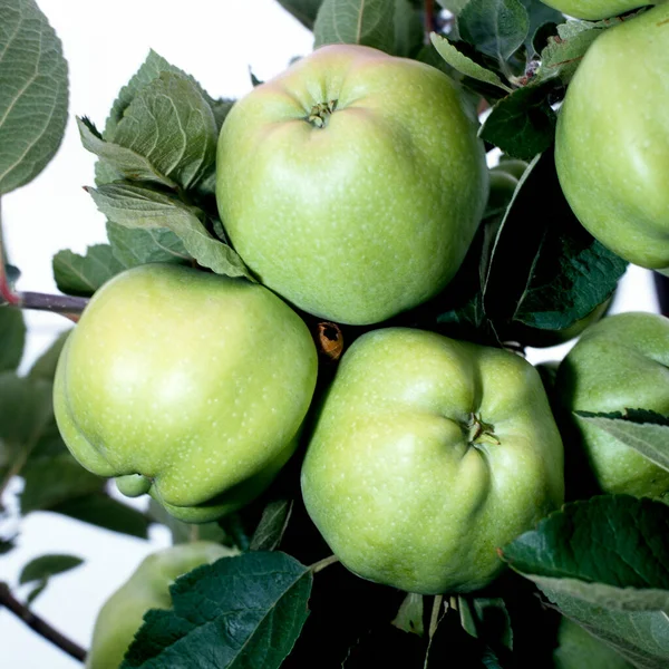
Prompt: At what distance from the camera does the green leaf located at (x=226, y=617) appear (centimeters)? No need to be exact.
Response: around 38 cm

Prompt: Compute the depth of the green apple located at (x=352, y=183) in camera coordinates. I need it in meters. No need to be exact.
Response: around 0.34 m

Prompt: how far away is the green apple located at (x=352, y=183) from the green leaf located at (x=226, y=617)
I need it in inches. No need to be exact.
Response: around 6 in

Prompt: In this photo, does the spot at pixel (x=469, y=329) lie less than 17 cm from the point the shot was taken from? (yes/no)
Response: no

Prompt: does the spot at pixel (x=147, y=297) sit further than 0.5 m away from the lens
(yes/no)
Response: no

